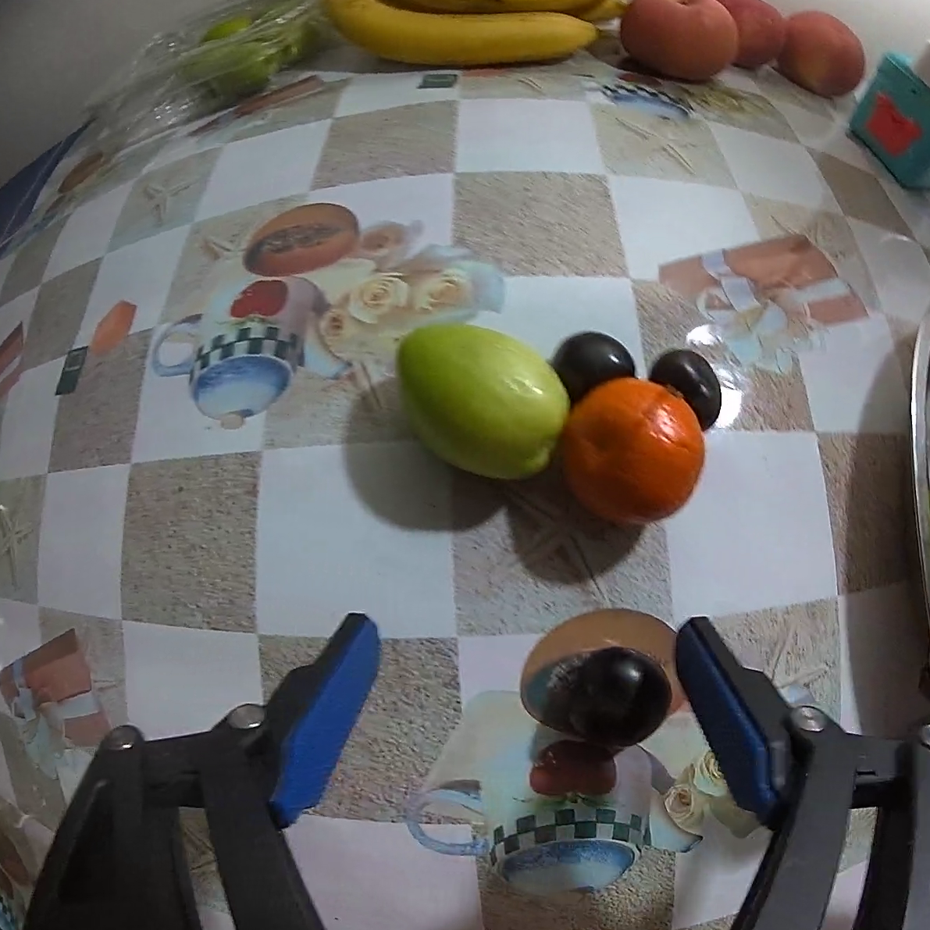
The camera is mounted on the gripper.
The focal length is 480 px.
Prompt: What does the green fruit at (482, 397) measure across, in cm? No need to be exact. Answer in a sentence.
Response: The estimated width of the green fruit at (482, 397) is 5 centimeters.

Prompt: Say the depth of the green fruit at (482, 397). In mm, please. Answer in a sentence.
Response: From where the picture was taken, the green fruit at (482, 397) is about 117 millimeters away.

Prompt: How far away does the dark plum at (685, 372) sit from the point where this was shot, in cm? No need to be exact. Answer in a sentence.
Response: The dark plum at (685, 372) has a depth from the camera of 13 centimeters.

